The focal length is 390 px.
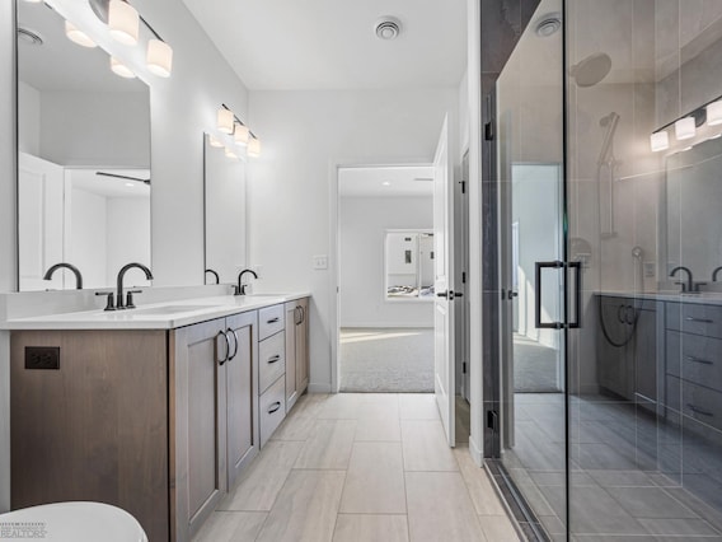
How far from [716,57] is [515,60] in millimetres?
1248

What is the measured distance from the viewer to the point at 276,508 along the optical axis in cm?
170

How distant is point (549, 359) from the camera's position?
156 centimetres

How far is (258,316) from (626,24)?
1964mm

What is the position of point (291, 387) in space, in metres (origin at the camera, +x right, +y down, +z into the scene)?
(-0.50, 0.85, 2.88)

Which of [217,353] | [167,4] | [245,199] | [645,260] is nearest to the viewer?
[645,260]

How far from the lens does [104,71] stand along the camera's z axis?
1.85 meters

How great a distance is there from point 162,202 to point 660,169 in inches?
90.9

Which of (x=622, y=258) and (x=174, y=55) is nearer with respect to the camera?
(x=622, y=258)

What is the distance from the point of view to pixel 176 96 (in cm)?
242

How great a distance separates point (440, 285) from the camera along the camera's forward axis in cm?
288

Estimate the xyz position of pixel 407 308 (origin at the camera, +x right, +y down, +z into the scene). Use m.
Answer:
(0.91, 0.73, 7.55)

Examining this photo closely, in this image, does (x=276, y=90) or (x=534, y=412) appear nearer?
(x=534, y=412)

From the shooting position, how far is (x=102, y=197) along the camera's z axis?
182cm

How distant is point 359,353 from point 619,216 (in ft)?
13.9

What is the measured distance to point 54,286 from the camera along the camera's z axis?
1.56 meters

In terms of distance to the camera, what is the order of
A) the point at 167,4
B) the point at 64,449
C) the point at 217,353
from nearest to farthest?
the point at 64,449 < the point at 217,353 < the point at 167,4

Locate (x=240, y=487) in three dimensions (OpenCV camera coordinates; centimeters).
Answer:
(-57, 103, 188)

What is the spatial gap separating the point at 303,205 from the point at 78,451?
2.55 m

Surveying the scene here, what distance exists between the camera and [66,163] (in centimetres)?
162

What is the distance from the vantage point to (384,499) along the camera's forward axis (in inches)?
69.0

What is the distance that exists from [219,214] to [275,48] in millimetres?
1300

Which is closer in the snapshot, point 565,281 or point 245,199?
point 565,281
